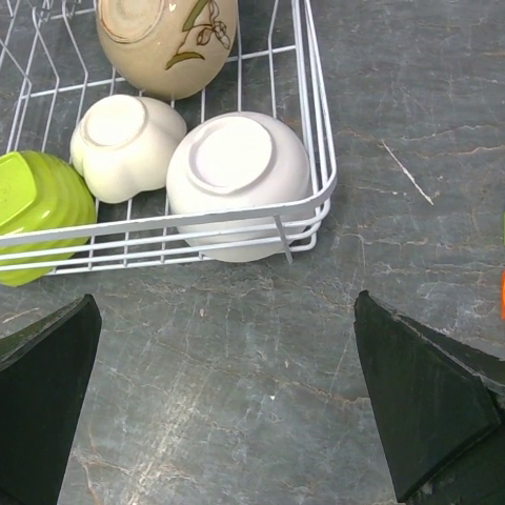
- the lime green bowl located at [26, 195] offset from gripper (L/R): 14.6 cm left
- the white round bowl located at [240, 162] from gripper fingertips: 16.0 cm
- the dish rack located at [79, 79] lateral side relative to the gripper: left
- the tan bowl located at [165, 37] left-right relation to gripper: left
- approach-axis distance from fingertips to the lime green bowl located at [26, 195]: 15.9 cm
- remaining end effector advance to the tan bowl located at [165, 37]: 25.2 cm
